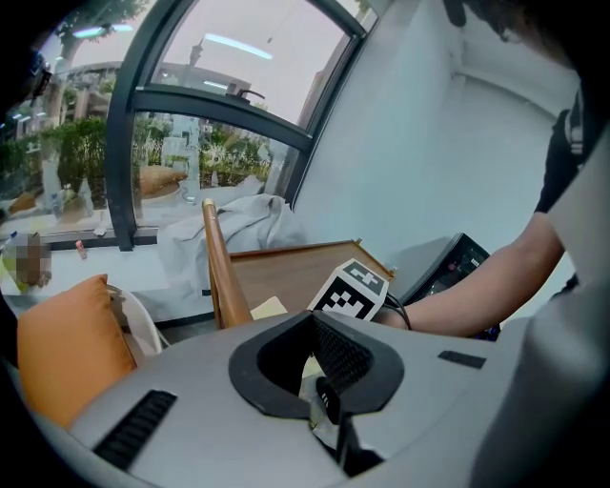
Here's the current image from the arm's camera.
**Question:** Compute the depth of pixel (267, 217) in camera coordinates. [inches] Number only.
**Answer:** 28.0

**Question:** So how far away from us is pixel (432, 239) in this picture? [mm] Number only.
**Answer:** 1036

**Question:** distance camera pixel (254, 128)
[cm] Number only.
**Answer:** 53.3

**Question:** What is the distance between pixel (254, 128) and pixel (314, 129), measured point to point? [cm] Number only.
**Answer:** 32.8

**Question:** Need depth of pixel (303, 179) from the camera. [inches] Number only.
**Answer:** 31.9

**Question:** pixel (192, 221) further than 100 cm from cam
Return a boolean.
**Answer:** False

